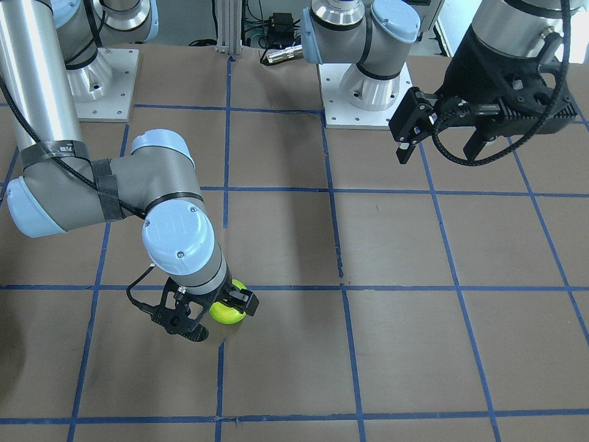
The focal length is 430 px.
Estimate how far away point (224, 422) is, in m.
0.731
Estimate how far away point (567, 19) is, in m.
0.317
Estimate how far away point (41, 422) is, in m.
0.718
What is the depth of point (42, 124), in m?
0.504
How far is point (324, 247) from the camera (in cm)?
90.9
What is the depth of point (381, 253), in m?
0.907
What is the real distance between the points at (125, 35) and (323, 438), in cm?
91.4
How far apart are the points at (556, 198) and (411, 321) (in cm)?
49.3
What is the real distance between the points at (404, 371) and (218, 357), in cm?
34.4
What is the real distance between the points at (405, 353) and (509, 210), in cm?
44.3
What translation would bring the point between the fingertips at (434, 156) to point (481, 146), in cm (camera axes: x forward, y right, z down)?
-2.3, 4.8, -0.8
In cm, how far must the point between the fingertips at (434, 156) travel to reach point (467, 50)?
15.9
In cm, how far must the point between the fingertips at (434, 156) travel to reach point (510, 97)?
17.6
